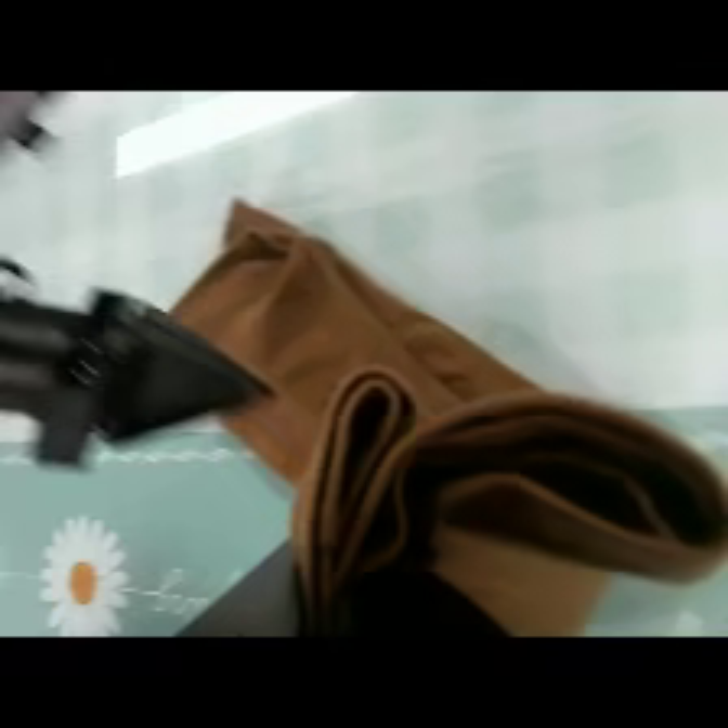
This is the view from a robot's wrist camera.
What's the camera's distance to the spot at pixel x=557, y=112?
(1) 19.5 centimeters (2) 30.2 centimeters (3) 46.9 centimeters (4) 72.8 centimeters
(3) 46.9 centimeters
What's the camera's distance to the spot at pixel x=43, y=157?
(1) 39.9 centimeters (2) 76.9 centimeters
(2) 76.9 centimeters
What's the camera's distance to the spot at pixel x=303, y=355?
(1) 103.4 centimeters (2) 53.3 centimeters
(2) 53.3 centimeters
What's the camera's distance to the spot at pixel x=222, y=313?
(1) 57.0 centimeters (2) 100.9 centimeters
(1) 57.0 centimeters
